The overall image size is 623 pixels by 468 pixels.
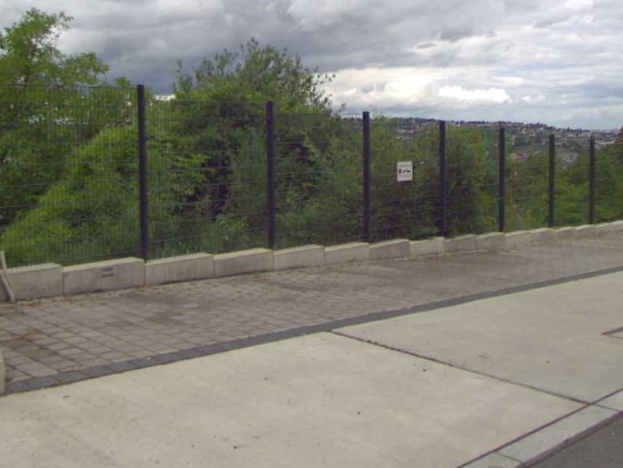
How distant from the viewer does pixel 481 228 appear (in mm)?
14528

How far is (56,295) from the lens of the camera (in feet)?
25.3

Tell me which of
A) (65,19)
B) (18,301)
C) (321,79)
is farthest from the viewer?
(321,79)

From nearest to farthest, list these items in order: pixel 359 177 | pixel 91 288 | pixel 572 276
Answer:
pixel 91 288, pixel 572 276, pixel 359 177

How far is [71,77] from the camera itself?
63.8 feet

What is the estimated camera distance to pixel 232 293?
8121mm

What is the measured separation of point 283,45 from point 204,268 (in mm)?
16742

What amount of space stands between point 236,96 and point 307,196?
256cm

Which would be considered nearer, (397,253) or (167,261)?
(167,261)

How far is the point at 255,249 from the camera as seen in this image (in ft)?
32.0

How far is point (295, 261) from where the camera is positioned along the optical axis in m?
10.2

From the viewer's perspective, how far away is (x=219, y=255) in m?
9.35

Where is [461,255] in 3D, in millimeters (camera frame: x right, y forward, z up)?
(2430, 12105, -328)

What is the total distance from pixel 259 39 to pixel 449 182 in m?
11.6

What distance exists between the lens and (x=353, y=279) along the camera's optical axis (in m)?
9.28

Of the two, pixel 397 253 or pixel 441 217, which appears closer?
pixel 397 253

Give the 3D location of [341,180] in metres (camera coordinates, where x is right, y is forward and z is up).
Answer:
(0.48, 12.02, 0.84)

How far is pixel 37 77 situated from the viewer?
20.8 m

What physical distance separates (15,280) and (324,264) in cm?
435

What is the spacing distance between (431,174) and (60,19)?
12409 millimetres

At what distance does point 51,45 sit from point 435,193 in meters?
14.1

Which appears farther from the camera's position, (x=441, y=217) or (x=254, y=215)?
(x=441, y=217)

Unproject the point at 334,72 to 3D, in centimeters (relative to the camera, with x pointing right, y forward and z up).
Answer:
(70, 2277, 483)
